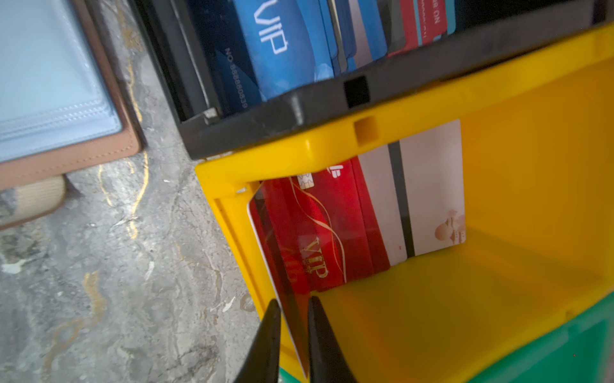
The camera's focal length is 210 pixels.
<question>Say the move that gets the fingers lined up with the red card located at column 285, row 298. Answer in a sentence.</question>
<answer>2 mm left and 9 mm up should do it.</answer>
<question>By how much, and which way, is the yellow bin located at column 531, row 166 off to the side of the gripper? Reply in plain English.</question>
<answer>Roughly 134 mm right for the yellow bin located at column 531, row 166.</answer>
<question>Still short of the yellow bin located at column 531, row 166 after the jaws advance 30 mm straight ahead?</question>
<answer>yes</answer>
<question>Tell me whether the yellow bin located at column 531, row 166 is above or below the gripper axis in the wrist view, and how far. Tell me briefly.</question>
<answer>Estimate: 45 mm up.</answer>
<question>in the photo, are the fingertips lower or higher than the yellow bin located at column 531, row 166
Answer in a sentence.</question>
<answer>In the photo, the fingertips appear lower than the yellow bin located at column 531, row 166.</answer>
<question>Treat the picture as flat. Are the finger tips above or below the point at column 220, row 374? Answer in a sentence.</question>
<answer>In the picture, the finger tips are above the point at column 220, row 374.</answer>
